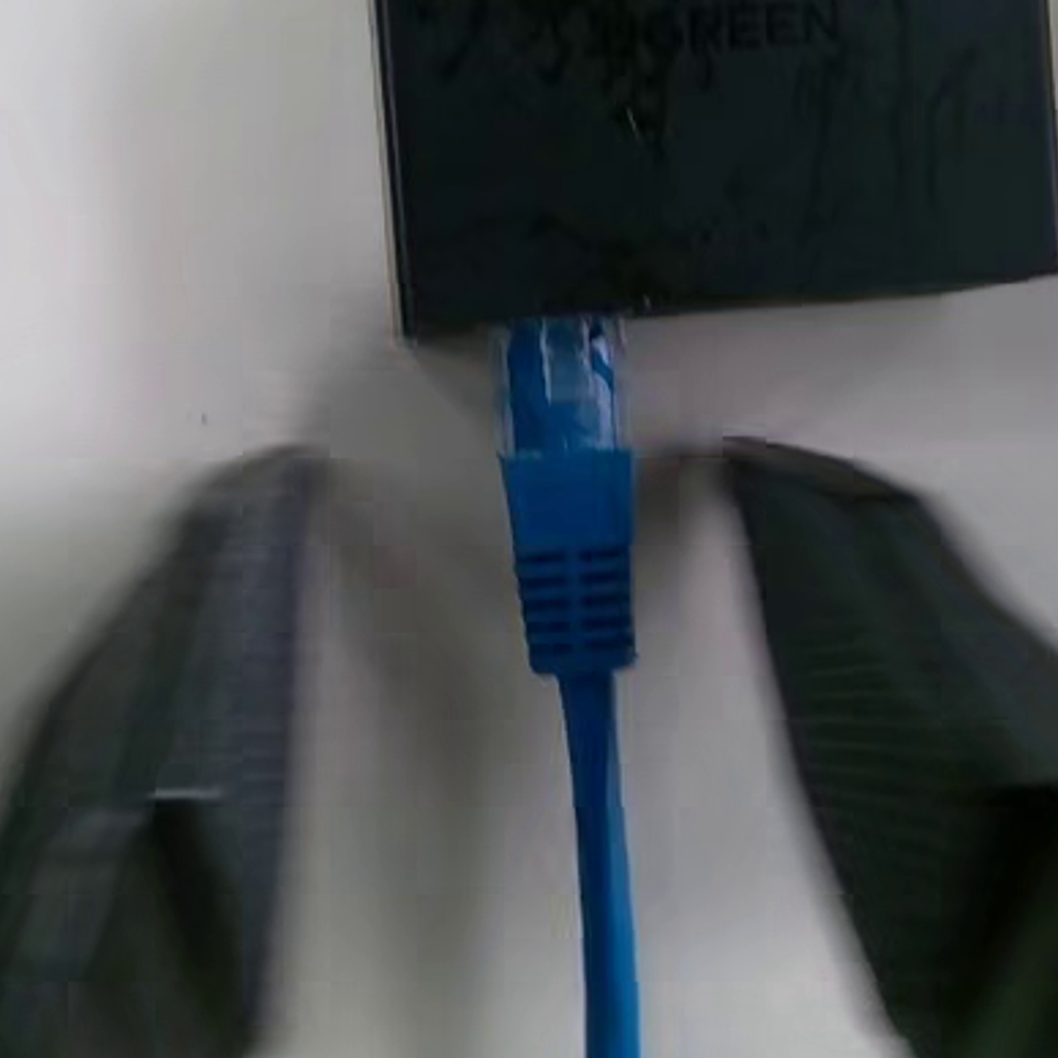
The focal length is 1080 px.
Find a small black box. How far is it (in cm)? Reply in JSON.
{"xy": [710, 17], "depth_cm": 8.3}
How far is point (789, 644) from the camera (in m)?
0.08
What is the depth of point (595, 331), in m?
0.09
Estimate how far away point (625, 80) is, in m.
0.08
